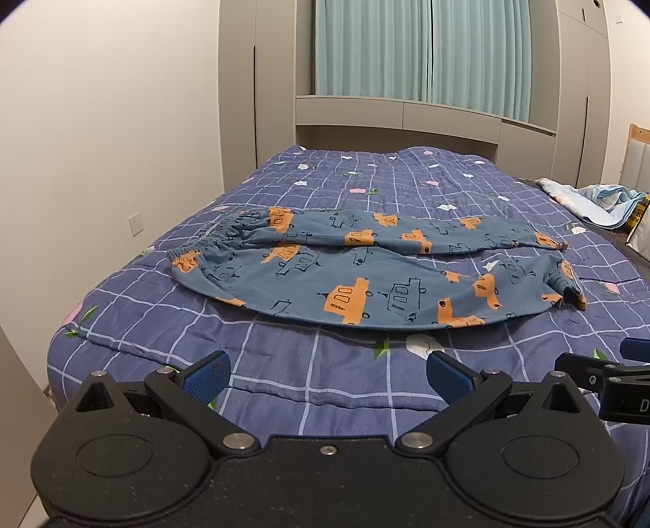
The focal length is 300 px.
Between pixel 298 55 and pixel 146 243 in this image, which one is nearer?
pixel 146 243

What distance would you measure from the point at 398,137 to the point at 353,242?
169.2 cm

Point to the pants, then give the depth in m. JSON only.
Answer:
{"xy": [366, 276], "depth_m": 0.376}

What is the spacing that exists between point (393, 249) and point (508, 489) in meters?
0.413

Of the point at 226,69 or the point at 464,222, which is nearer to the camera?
the point at 464,222

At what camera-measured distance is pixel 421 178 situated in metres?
0.921

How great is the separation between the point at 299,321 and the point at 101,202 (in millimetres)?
1199

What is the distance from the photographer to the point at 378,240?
443 millimetres

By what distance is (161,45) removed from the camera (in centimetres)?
102.6

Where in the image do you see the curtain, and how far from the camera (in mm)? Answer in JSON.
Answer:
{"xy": [423, 49], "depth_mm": 1726}

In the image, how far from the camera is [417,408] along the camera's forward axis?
0.210m

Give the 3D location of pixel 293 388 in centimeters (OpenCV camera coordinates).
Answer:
(-3.0, 8.7, 23.5)

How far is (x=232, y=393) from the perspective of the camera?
229mm

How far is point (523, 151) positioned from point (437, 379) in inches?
84.30

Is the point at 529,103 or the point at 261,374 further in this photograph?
the point at 529,103

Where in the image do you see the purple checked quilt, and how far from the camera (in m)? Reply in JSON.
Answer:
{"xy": [284, 374], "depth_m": 0.248}

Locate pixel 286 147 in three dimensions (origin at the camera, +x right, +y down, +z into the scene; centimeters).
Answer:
(-28.7, -86.9, 185.3)

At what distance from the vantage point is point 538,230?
54.0cm

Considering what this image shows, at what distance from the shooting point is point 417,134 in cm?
177.3

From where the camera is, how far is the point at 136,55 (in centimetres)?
90.1
